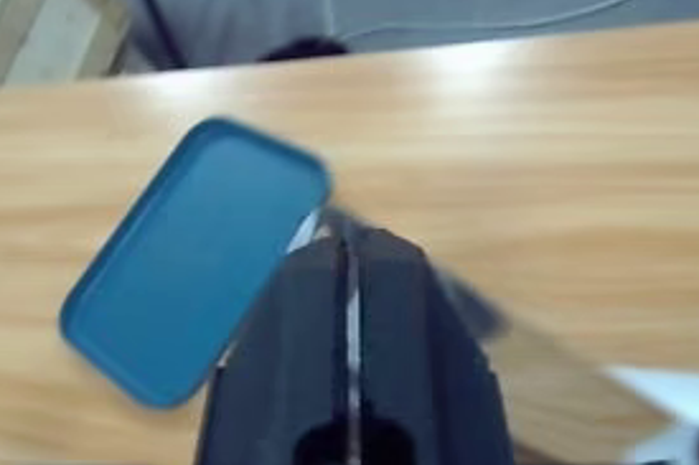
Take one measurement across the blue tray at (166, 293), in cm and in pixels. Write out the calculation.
Real span ≈ 23.4 cm
Edges: (110, 375), (272, 138)
Apparent span = √((272 − 110)² + (375 − 138)²) = 287 px
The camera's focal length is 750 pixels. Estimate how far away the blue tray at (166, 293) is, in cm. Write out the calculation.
Distance from the camera = focal length × real span / apparent span = 750 × 23.4 / 287 = 61.1 cm
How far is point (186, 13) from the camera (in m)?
2.047
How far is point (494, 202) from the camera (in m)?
0.524
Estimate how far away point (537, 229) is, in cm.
50.2
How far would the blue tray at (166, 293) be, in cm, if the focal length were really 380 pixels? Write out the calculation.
Distance from the camera = focal length × real span / apparent span = 380 × 23.4 / 287 = 31.0 cm
